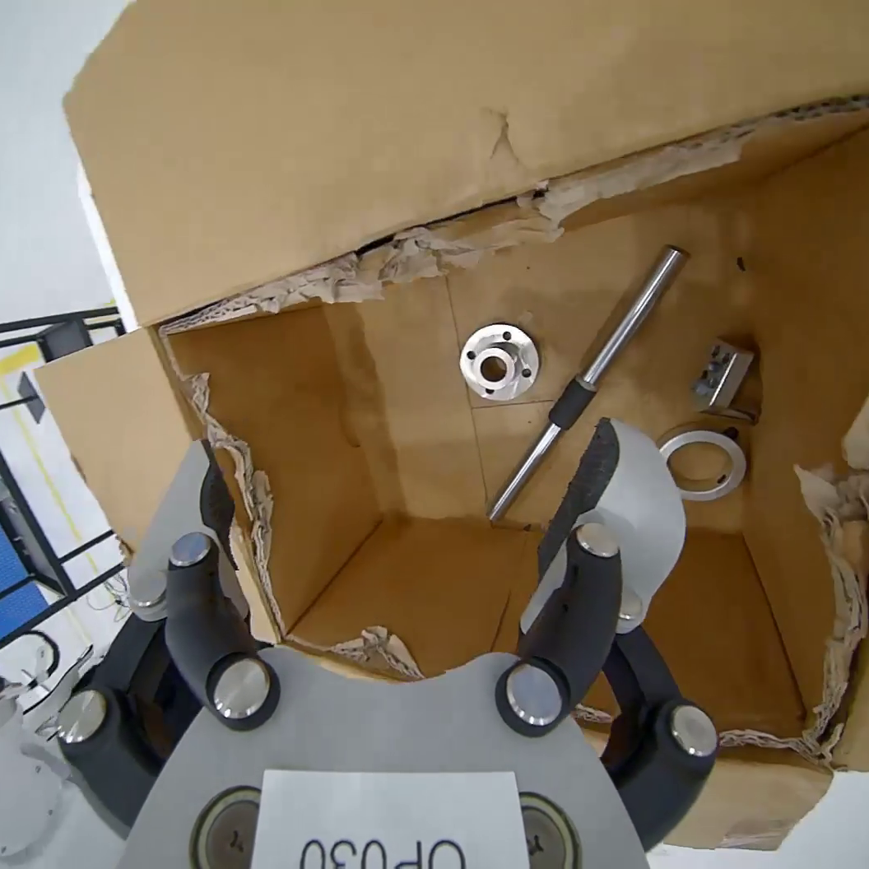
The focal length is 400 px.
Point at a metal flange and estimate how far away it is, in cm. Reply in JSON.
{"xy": [499, 361], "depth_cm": 28.5}
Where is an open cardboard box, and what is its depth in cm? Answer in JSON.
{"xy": [295, 147], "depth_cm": 13.7}
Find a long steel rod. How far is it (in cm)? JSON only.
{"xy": [598, 372], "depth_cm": 25.0}
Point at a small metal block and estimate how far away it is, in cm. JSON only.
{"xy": [724, 372], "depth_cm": 20.9}
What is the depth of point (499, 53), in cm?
10.1
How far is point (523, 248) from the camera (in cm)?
25.7
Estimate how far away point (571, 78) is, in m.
0.097
